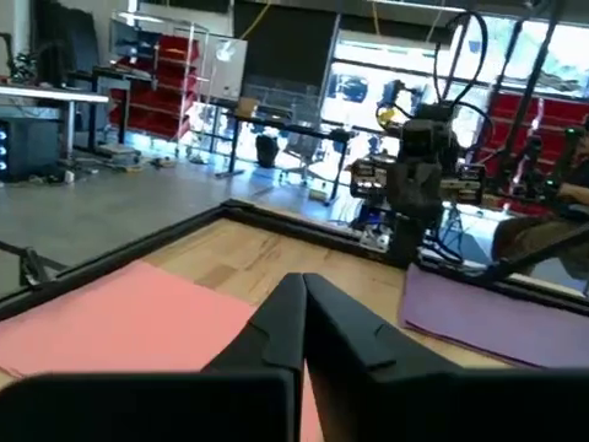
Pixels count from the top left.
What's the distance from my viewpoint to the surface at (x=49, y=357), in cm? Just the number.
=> 31.6
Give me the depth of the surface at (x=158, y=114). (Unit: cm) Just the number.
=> 381.3
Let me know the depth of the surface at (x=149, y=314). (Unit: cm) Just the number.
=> 40.7
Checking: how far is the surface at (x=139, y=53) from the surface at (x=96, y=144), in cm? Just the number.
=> 95.0
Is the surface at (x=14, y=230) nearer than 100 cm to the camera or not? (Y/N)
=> N
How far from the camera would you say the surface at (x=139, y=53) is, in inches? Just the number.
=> 144.0
